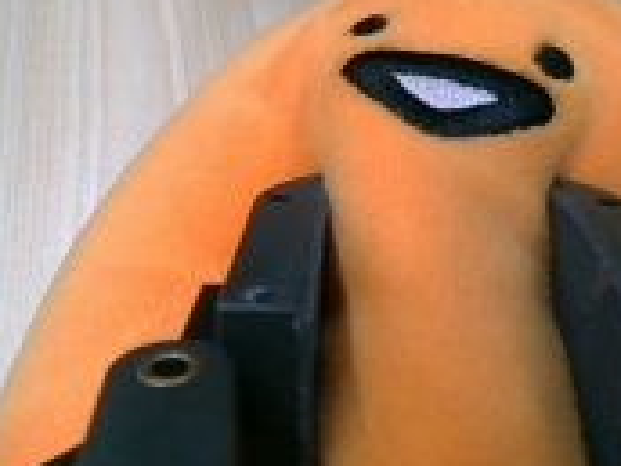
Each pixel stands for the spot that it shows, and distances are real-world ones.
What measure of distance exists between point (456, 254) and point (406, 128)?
0.123 ft

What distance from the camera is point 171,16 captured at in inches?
9.43

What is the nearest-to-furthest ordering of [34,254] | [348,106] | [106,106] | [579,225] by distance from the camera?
[579,225], [348,106], [34,254], [106,106]

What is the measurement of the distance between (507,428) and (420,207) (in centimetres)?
3.6

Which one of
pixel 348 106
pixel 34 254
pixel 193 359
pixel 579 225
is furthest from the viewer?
pixel 34 254

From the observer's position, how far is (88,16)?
24.2 centimetres

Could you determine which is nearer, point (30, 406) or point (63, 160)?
point (30, 406)

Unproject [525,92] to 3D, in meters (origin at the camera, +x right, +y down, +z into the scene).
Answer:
(0.042, -0.028, 0.150)

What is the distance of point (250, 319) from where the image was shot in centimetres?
7.7

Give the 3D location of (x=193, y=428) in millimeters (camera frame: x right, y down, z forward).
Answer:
(-9, 15, 64)

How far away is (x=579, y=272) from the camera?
0.304ft

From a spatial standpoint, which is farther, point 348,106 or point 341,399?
point 348,106

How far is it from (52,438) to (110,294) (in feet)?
0.086

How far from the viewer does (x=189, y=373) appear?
2.82 inches

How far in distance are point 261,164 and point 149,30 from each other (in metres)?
0.108

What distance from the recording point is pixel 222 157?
0.487ft

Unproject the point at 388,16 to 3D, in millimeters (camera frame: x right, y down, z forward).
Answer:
(17, -48, 170)

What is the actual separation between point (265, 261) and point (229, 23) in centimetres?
16.5

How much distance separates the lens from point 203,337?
0.281 ft

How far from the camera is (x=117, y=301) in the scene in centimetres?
11.5

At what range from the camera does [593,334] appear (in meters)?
0.086

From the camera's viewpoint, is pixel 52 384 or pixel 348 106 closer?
pixel 52 384

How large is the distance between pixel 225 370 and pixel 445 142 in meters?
0.071
